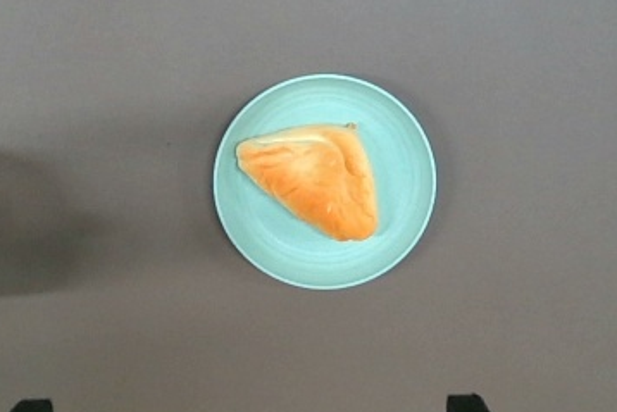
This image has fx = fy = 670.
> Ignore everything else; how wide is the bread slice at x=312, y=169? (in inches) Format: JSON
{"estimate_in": 3.6}
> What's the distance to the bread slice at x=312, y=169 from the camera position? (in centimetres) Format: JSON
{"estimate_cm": 57.4}
